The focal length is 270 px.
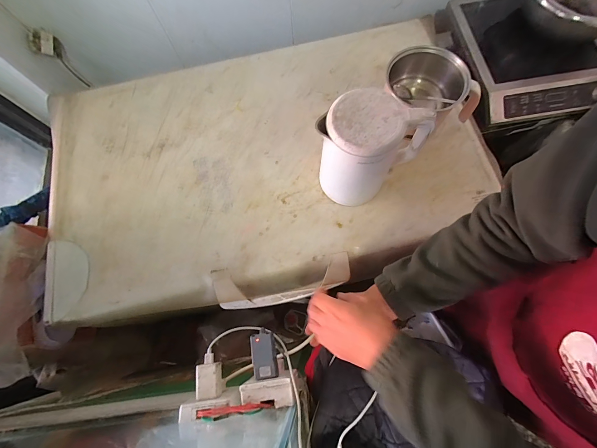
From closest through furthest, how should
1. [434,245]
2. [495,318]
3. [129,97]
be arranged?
[434,245], [495,318], [129,97]

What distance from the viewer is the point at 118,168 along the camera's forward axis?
0.707 metres

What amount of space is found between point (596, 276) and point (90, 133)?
1044mm

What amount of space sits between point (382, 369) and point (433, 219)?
0.426 metres

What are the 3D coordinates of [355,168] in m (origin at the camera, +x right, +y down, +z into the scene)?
(0.102, -0.100, 0.490)

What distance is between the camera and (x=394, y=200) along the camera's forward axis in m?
0.648

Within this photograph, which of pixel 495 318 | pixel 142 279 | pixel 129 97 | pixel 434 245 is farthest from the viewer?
pixel 129 97

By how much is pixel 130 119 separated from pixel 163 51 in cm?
33.8

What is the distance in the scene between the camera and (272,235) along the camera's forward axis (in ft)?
2.092

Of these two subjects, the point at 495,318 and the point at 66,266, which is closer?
the point at 495,318

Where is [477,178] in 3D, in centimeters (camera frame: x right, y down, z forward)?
(43.0, -10.9, 65.7)

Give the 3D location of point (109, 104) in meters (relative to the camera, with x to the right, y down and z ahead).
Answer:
(-0.536, -0.337, 0.771)

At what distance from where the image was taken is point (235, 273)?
614 mm

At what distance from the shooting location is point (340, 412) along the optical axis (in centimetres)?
48.6

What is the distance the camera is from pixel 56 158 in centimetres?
75.4

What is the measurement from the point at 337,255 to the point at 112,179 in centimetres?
59.8

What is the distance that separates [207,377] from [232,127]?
22.83 inches

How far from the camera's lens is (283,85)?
0.748 meters

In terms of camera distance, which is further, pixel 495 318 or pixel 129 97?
pixel 129 97

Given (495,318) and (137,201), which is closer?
(495,318)

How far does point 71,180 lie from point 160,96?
0.319 meters

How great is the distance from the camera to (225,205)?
66.2 centimetres

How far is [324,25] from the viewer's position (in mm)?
1019
